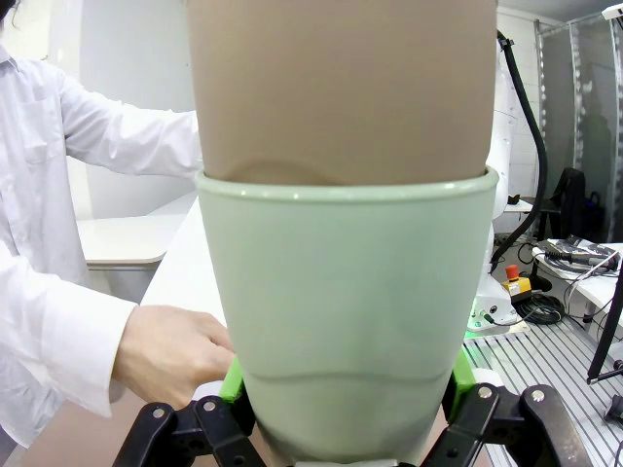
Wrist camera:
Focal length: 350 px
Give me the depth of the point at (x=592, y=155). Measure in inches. 98.1 in
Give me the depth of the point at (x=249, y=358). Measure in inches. 3.3 in
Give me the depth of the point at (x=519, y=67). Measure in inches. 126.9 in
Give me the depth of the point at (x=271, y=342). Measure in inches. 3.0 in
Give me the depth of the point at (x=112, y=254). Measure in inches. 43.7 in
